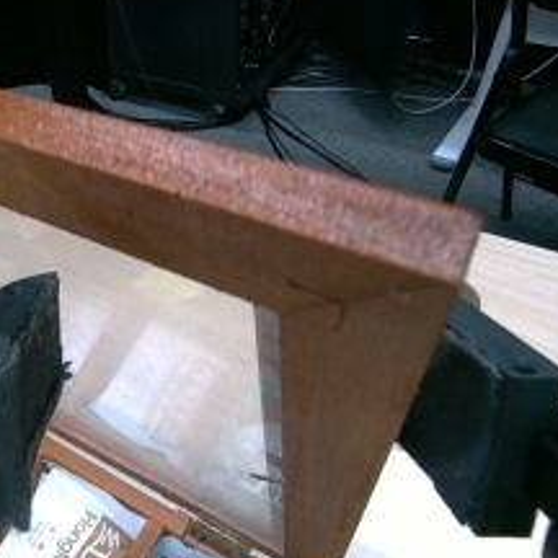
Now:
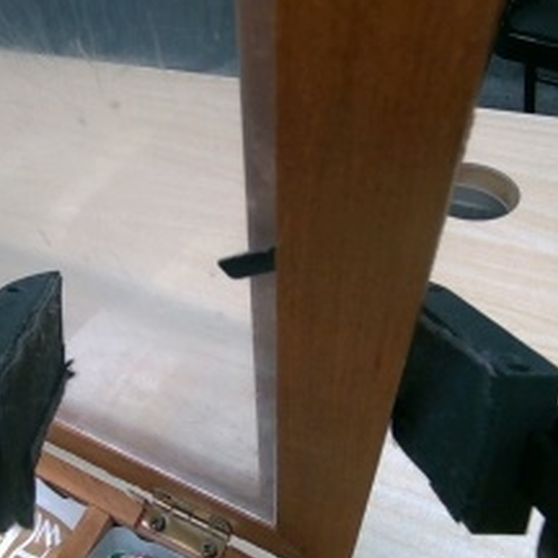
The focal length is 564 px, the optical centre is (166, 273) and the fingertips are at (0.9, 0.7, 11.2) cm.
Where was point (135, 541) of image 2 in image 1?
[180, 547]
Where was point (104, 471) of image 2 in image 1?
[161, 495]
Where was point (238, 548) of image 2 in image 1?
[257, 557]
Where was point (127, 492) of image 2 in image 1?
[178, 511]
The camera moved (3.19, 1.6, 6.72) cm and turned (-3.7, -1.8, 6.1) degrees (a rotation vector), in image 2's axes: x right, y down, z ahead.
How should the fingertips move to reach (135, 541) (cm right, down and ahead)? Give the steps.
Same point in image 1: (180, 547)
Lens distortion: small
With the camera's turn undone = (180, 547) rotated by (3.7, 1.8, -6.1) degrees = (223, 500)
Disparity in x = 223 − 135 = 88 px
Pixels from centre = 223 − 166 = 57 px
Depth = (focal length × move right − pixels from centre × move ahead) ÷ disparity = (564 × 3.19 − 57 × 6.72) ÷ 88 = (1799.16 − 383.04) ÷ 88 = 1416.12 ÷ 88 = 16.1 cm
Right of the camera = (x − centre x) × depth ÷ focal length = (135 − 166) × 16.1 ÷ 564 = -0.9 cm
Down from the camera = (y − centre y) × depth ÷ focal length = (541 − 273) × 16.1 ÷ 564 = 7.7 cm
Offset = (right, down, depth) − fingertips = (-0.9, 7.7, 16.1) − (0.9, 0.7, 11.2) = (-1.8, 7.0, 4.9) cm
Between the fingers? no
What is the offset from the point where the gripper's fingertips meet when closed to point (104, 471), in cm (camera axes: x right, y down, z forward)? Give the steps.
Same point in image 1: (161, 495)
Lens distortion: small
With the camera's turn undone = (161, 495) rotated by (3.7, 1.8, -6.1) degrees = (200, 453)
Disparity in x = 200 − 104 = 96 px
Pixels from centre = 200 − 166 = 34 px
Depth = (focal length × move right − pixels from centre × move ahead) ÷ disparity = (564 × 3.19 − 34 × 6.72) ÷ 96 = (1799.16 − 228.48) ÷ 96 = 1570.68 ÷ 96 = 16.4 cm
Right of the camera = (x − centre x) × depth ÷ focal length = (104 − 166) × 16.4 ÷ 564 = -1.8 cm
Down from the camera = (y − centre y) × depth ÷ focal length = (471 − 273) × 16.4 ÷ 564 = 5.8 cm
Offset = (right, down, depth) − fingertips = (-1.8, 5.8, 16.4) − (0.9, 0.7, 11.2) = (-2.7, 5.1, 5.2) cm
Between the fingers? no
